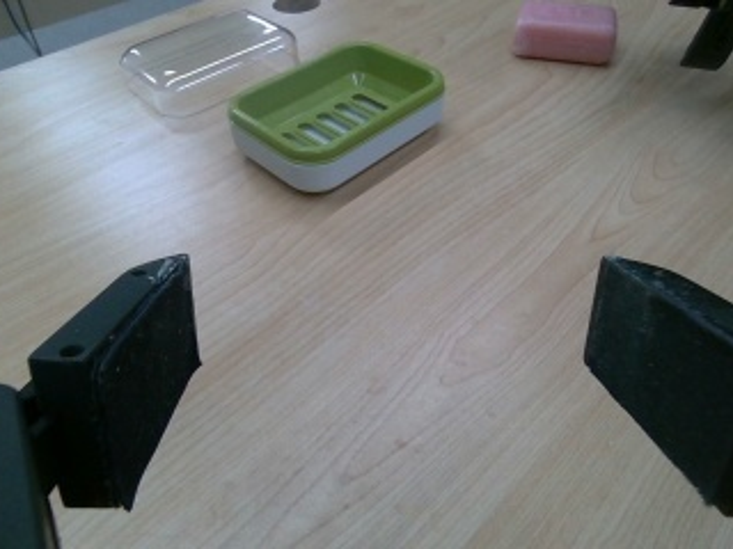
> Please tell me the depth of the soap bar near [566, 30] as seen from the camera. [metres] Digits only.
0.39
> Give the depth of the point near [337, 108] relative to the camera. [metres] Digits only.
0.36
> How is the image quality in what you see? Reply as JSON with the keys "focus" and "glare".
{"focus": "slightly soft", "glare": "some reflected light on the left of the tabletop"}
> Camera distance of the spot at pixel [466, 106] in metres? Digits only.
0.37
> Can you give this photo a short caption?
Open soap dish and pink soap on a table
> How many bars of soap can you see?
I can see one bar of soap.
